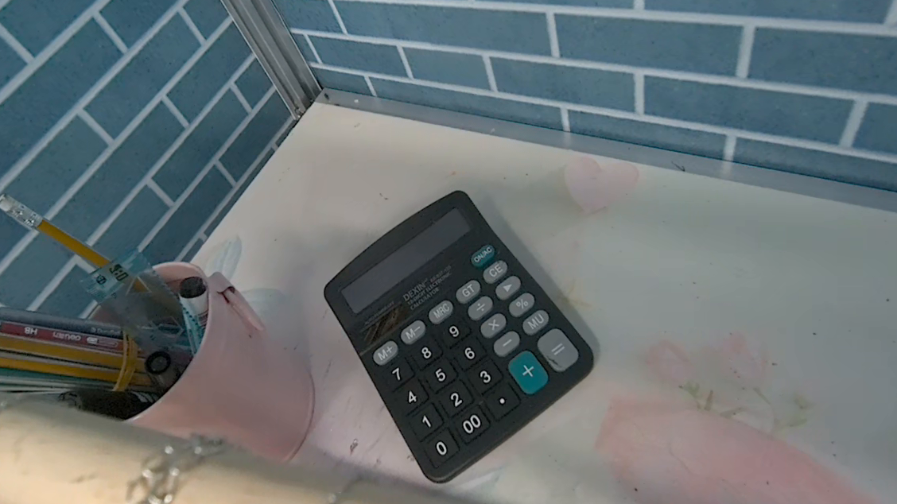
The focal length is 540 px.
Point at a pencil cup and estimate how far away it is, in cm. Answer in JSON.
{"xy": [242, 394], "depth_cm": 29.9}
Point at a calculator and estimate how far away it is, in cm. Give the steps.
Position in the image: (471, 351)
Opposite edges: (378, 240), (520, 427)
Size in pixels = √((520 - 378)² + (427 - 240)²) = 235 px
True size ≈ 14.6 cm
Depth = focal length × true size / size in pixels = 540 × 14.6 / 235 = 33.5 cm
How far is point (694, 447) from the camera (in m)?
0.282
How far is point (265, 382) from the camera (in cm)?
31.8
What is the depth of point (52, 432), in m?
0.091
